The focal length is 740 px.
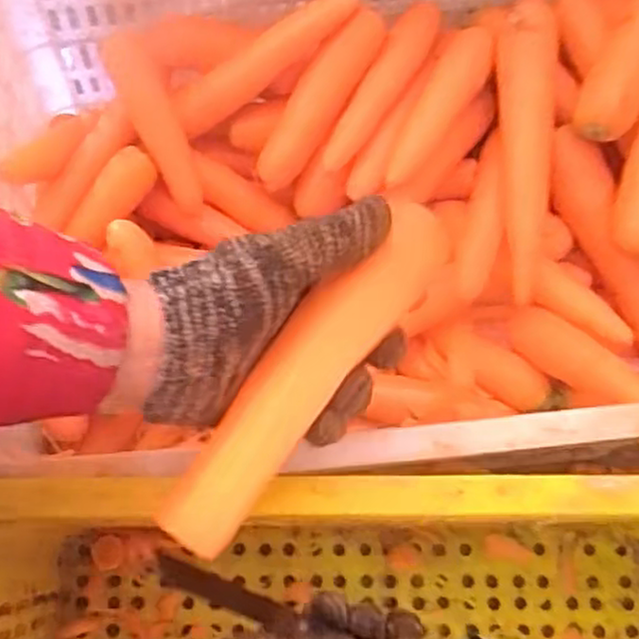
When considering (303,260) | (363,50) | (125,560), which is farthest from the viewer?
(125,560)

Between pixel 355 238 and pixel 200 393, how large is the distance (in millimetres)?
90

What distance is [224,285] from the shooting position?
284mm

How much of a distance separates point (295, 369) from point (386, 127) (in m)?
0.304

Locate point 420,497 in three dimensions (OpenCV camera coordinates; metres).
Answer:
(0.049, 0.088, 0.370)

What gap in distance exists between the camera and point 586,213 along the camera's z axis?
574 millimetres

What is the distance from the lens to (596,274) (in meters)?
0.589

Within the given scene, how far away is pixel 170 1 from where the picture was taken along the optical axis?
53.9cm

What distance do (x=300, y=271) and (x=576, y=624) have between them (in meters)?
0.487

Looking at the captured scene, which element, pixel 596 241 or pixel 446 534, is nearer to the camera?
pixel 596 241

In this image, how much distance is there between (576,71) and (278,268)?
1.237 ft

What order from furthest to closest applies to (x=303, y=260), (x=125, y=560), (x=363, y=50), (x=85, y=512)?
(x=125, y=560)
(x=363, y=50)
(x=85, y=512)
(x=303, y=260)

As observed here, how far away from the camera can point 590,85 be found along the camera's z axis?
542 millimetres

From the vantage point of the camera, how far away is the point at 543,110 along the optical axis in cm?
54.9

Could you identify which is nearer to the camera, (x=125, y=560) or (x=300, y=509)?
(x=300, y=509)

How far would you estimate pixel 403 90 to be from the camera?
0.552 m

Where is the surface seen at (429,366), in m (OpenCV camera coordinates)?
(0.082, 0.036, 0.573)

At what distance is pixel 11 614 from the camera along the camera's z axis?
1.546 feet

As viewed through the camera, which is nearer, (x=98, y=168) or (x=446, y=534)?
(x=98, y=168)

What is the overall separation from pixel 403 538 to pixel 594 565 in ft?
0.533

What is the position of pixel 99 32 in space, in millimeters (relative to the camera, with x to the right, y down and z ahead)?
(-168, -219, 555)

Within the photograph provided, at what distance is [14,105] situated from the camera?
1.801 ft

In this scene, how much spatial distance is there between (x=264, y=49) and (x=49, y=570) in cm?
42.6
